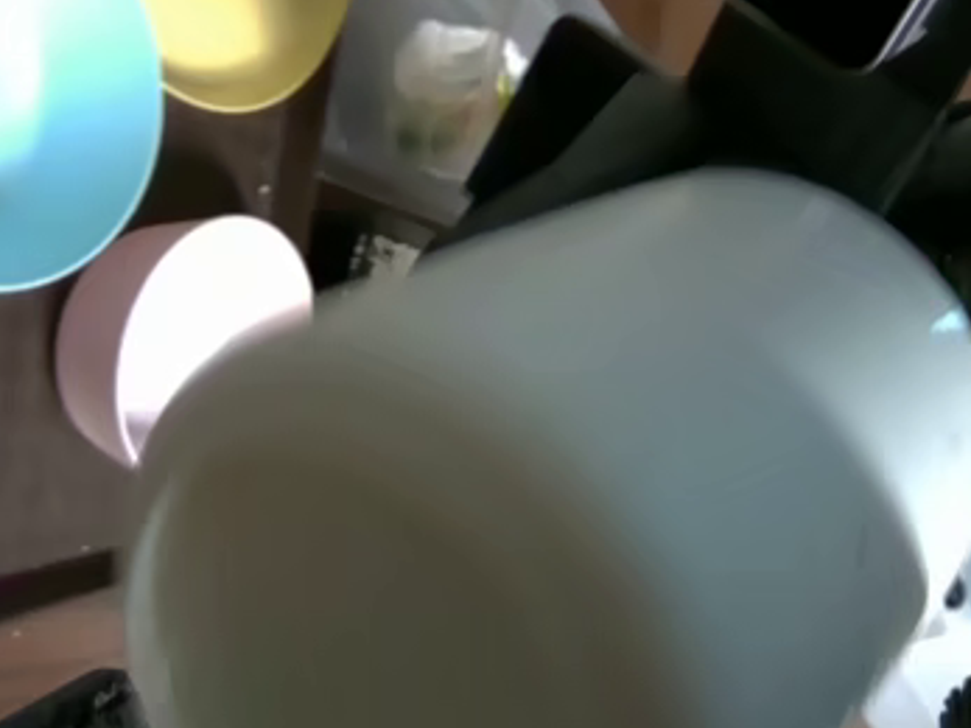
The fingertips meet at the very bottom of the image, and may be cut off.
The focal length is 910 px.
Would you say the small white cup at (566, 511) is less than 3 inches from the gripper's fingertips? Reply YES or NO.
YES

